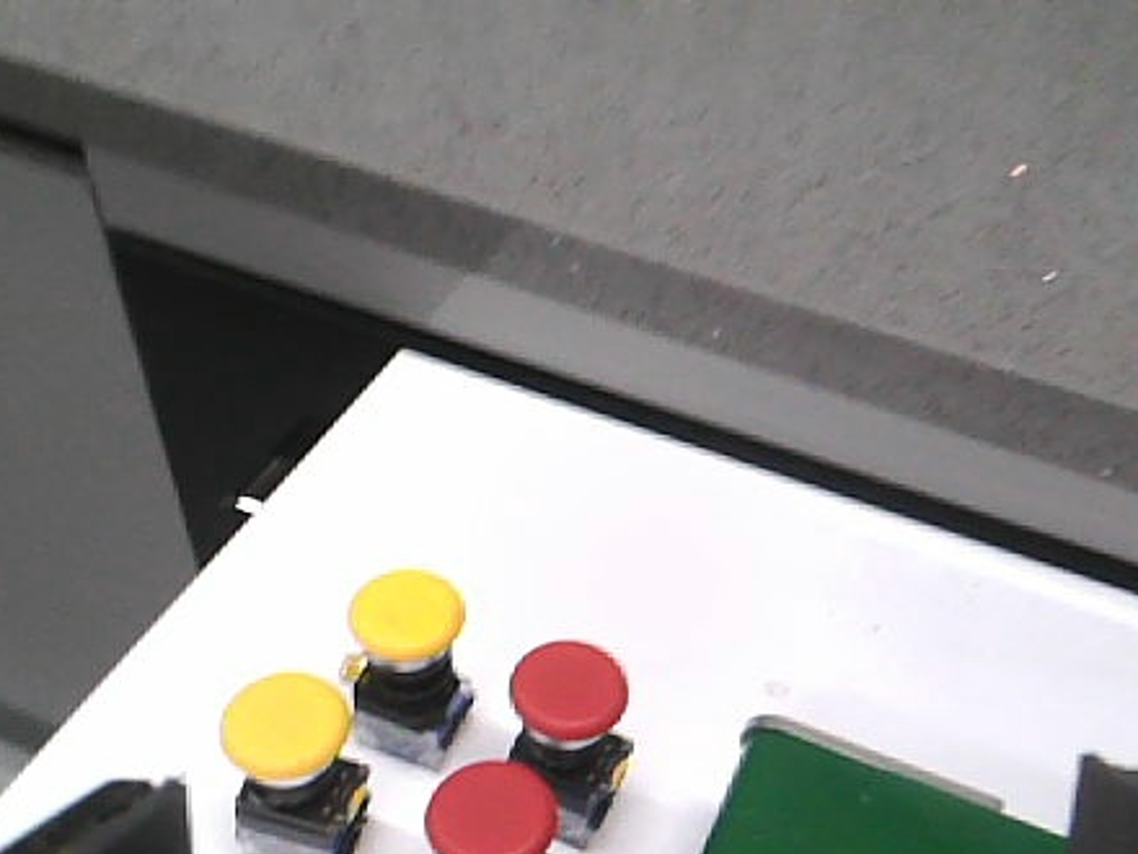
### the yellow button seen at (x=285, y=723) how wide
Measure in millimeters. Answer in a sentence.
The real width of the yellow button seen at (x=285, y=723) is roughly 36 millimeters.

